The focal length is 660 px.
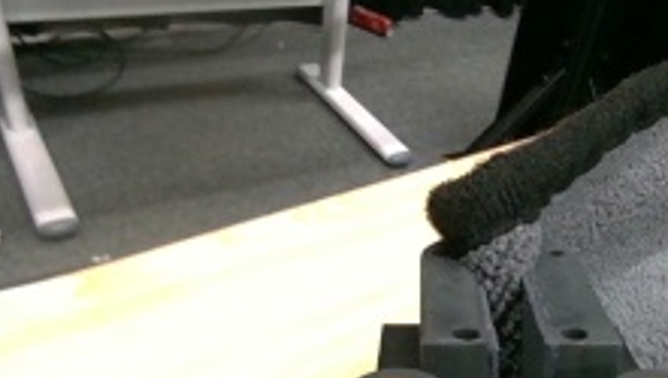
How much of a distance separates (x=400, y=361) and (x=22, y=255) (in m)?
1.255

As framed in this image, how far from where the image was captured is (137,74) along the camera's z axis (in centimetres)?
176.6

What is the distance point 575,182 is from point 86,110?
1618 mm

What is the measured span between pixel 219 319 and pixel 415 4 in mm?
2113

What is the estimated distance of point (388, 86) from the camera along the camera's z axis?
1914 millimetres

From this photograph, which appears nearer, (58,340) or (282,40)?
(58,340)

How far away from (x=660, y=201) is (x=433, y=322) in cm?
7.4

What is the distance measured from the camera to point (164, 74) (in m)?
1.783

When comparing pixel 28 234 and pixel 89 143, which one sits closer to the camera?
pixel 28 234

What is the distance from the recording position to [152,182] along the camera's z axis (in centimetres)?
141.5

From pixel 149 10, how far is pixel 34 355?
133.7 cm

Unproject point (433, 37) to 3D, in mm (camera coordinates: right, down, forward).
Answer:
(340, -504, 2232)

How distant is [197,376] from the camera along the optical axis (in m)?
0.290

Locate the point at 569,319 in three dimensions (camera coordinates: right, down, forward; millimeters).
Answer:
(30, 17, 81)

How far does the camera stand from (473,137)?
68.09 inches

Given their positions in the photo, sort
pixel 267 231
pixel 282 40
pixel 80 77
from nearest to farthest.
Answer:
pixel 267 231
pixel 80 77
pixel 282 40

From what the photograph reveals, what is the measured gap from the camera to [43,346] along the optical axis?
297 mm

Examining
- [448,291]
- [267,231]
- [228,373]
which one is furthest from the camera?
[267,231]

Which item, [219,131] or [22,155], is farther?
[219,131]

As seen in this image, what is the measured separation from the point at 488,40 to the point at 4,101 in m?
1.497

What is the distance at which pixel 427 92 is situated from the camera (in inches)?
75.18

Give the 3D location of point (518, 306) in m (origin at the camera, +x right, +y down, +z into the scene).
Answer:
(0.027, 0.017, 0.094)

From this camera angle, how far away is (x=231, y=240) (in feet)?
1.194
